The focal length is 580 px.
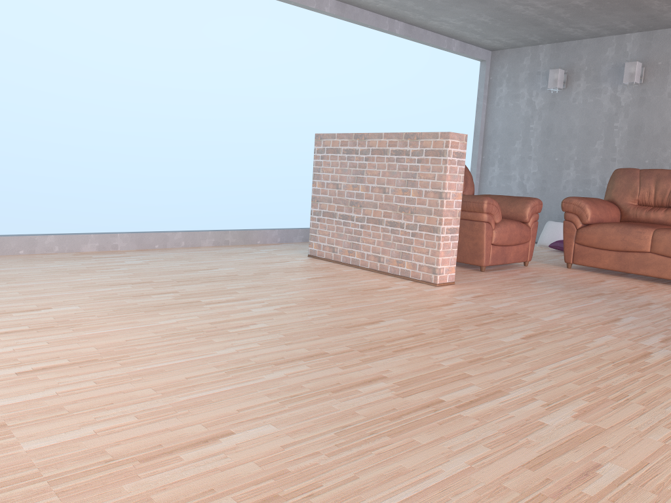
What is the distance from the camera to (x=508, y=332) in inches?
115

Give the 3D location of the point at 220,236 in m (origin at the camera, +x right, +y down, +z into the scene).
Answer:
(-1.07, -0.14, 5.39)

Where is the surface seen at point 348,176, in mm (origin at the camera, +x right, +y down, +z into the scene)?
(102, -600, 4644)

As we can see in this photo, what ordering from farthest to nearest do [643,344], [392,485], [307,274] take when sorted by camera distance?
[307,274] > [643,344] > [392,485]

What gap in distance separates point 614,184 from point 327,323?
13.3 ft

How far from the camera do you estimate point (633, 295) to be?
4.15 metres

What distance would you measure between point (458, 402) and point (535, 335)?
111 cm

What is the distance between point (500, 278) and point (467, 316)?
57.1 inches

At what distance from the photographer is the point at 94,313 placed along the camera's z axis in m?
2.79

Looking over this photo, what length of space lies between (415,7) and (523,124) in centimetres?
236

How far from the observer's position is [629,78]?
6319 millimetres

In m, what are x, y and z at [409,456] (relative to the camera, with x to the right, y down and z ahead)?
(0.20, 0.55, 1.56)

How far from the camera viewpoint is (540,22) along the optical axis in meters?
6.25

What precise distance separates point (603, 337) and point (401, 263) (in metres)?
1.63

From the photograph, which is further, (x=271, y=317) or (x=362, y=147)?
(x=362, y=147)

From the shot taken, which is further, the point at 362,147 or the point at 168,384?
the point at 362,147

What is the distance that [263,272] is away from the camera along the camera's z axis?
164 inches

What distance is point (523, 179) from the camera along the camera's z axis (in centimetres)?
751

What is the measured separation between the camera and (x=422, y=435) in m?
1.69

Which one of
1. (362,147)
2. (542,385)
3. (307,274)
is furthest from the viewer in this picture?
(362,147)

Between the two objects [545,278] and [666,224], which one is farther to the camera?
[666,224]

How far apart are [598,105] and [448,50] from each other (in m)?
1.90

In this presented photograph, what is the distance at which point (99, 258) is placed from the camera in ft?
14.2
